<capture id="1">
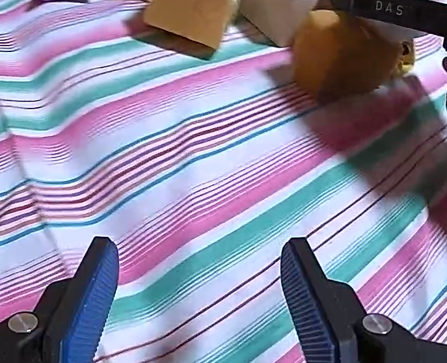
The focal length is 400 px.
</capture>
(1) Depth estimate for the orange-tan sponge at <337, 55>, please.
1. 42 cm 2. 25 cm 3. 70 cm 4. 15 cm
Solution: 2
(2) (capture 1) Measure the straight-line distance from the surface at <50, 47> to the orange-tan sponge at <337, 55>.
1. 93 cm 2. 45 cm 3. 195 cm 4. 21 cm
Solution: 4
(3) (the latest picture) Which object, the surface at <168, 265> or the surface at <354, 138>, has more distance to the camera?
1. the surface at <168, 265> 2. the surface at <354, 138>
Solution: 2
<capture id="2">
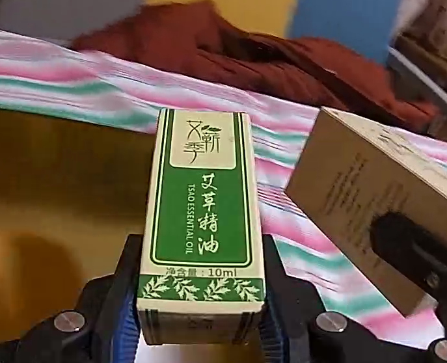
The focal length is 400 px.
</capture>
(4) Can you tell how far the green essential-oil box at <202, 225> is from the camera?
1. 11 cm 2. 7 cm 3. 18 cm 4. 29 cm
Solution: 1
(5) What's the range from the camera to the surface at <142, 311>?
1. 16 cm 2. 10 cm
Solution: 2
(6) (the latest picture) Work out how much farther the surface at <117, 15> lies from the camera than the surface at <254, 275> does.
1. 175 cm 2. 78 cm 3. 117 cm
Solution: 2
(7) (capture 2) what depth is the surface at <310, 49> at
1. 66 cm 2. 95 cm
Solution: 1
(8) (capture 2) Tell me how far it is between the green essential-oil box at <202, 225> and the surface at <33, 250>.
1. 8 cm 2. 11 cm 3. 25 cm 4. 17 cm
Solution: 4
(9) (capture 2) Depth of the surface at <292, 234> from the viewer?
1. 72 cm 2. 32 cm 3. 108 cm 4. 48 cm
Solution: 2
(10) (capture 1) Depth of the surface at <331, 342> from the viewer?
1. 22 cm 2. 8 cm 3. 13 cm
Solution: 2
